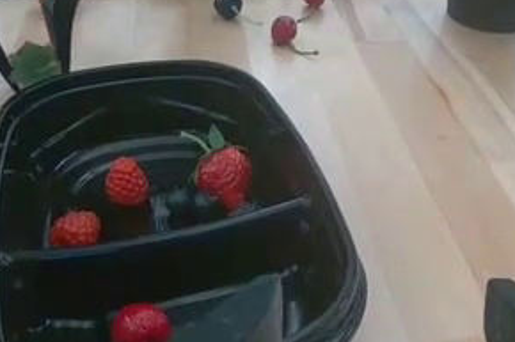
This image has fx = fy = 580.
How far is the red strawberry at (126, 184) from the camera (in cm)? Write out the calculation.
True size: about 2.6 cm
Endpoints: (126, 158), (126, 204)
Size in the image = 204 - 158 = 46 px
Distance = focal length * true size / size in the image = 580 * 2.6 / 46 = 32.8 cm
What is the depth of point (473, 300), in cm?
29.6
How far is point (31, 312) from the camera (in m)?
0.25
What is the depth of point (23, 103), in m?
0.32
